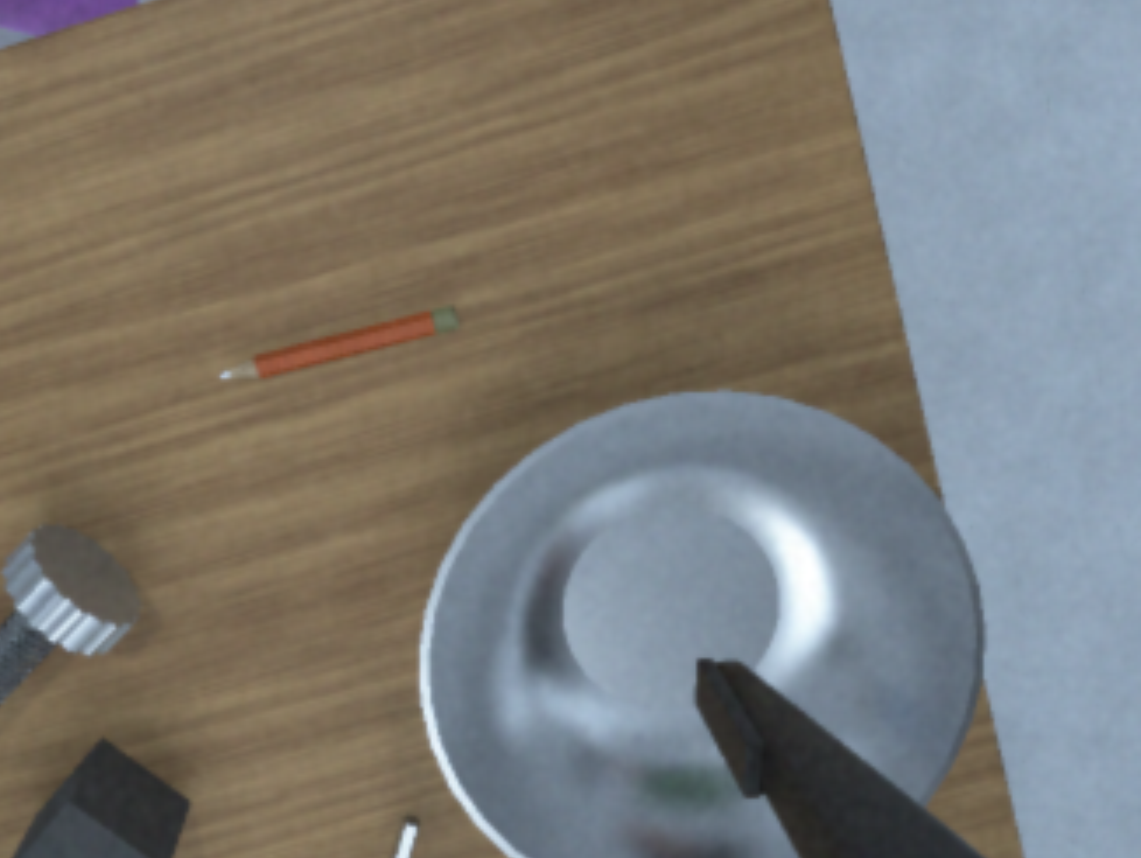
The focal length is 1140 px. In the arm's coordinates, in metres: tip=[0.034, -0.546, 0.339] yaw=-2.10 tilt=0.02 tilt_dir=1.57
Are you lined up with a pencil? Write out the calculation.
Pencil: at (348, 344)
Spot straight below the gripper: (378, 324)
Gap right in the image ≈ -0.011 m
Gap up in the image ≈ -0.007 m
Image right, in the arm's axes = (cos(yaw), sin(yaw)) = (cos(-2.10), sin(-2.10)) = (-0.505, -0.863)
Image up, in the arm's axes = (-sin(yaw), cos(yaw)) = (0.863, -0.505)
Move = gap right × image right + gap up × image up = -0.011 × (-0.505, -0.863) + (-0.007) × (0.863, -0.505) = (0.000, 0.013) m
New position = tip + move = (0.034, -0.546) + (0.000, 0.013) = (0.034, -0.533) m
Length of the move = √(0.000² + 0.013²) = 0.013 m
Lined up (within 0.02 m)? 0.013 < 0.02, so yes
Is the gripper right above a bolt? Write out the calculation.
Bolt: at (61, 604)
Spot straight below the gripper: (378, 324)
Gap right in the image ≈ -0.104 m
Gap up in the image ≈ -0.086 m
Image right, in the arm's axes = (cos(yaw), sin(yaw)) = (cos(-2.10), sin(-2.10)) = (-0.505, -0.863)
Image up, in the arm's axes = (-sin(yaw), cos(yaw)) = (0.863, -0.505)
Move = gap right × image right + gap up × image up = -0.104 × (-0.505, -0.863) + (-0.086) × (0.863, -0.505) = (-0.022, 0.133) m
New position = tip + move = (0.034, -0.546) + (-0.022, 0.133) = (0.012, -0.413) m
Length of the move = √((-0.022)² + 0.133²) = 0.135 m
Lined up (within 0.02 m)? 0.135 ≥ 0.02, so no
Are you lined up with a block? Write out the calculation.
Block: at (96, 849)
Spot straight below the gripper: (378, 324)
Gap right in the image ≈ -0.098 m
Gap up in the image ≈ -0.179 m
Image right, in the arm's axes = (cos(yaw), sin(yaw)) = (cos(-2.10), sin(-2.10)) = (-0.505, -0.863)
Image up, in the arm's axes = (-sin(yaw), cos(yaw)) = (0.863, -0.505)
Move = gap right × image right + gap up × image up = -0.098 × (-0.505, -0.863) + (-0.179) × (0.863, -0.505) = (-0.105, 0.175) m
New position = tip + move = (0.034, -0.546) + (-0.105, 0.175) = (-0.071, -0.371) m
Length of the move = √((-0.105)² + 0.175²) = 0.204 m
Lined up (within 0.02 m)? 0.204 ≥ 0.02, so no
